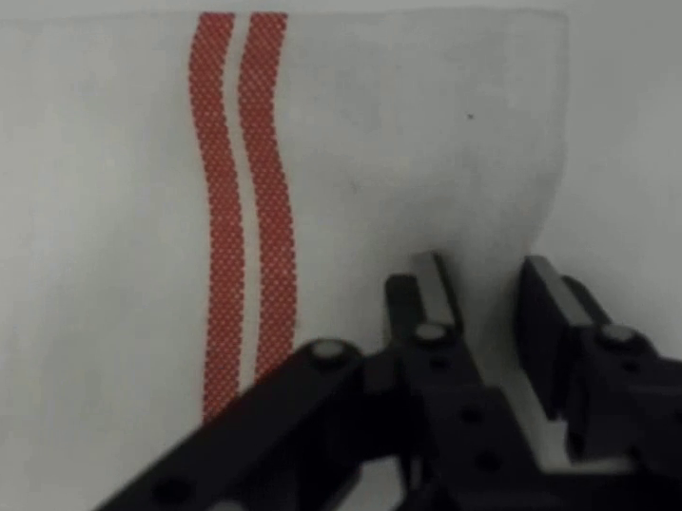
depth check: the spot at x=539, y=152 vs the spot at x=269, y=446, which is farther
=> the spot at x=539, y=152
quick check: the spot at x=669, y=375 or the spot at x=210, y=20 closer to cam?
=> I'd say the spot at x=669, y=375.
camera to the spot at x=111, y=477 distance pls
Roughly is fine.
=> Approximately 20cm.
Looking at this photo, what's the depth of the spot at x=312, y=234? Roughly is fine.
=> That's 18cm.
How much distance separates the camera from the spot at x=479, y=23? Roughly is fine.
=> The depth is 18cm.
